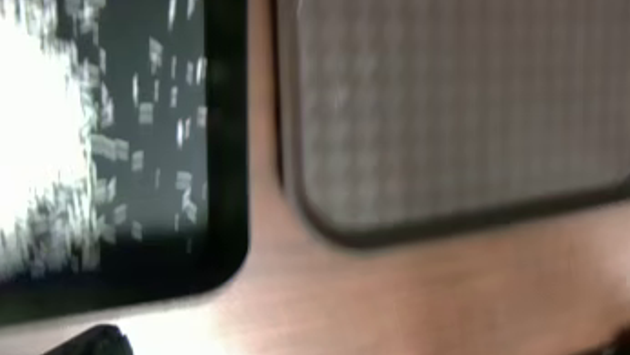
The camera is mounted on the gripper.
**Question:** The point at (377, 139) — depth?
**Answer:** 33.2 cm

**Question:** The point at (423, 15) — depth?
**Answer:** 32.8 cm

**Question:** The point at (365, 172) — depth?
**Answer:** 33.3 cm

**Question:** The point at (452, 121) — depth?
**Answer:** 34.8 cm

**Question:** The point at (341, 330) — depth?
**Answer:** 34.8 cm

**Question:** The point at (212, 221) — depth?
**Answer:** 30.5 cm

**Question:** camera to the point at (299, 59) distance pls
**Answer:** 30.7 cm

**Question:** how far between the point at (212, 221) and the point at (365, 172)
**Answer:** 8.7 cm

